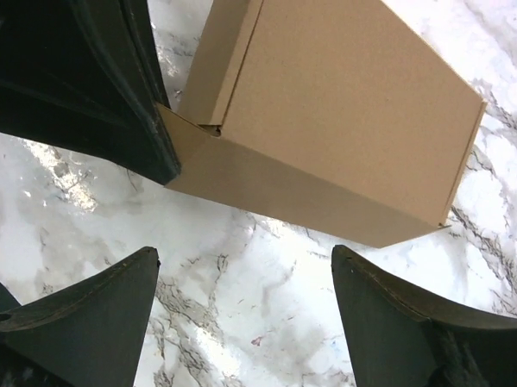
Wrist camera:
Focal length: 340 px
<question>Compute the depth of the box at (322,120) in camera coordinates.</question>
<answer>around 0.158 m</answer>
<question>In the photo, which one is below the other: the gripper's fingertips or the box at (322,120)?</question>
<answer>the gripper's fingertips</answer>
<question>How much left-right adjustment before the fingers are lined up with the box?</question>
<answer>0.037 m to the right</answer>
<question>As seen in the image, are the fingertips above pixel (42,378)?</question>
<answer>yes</answer>
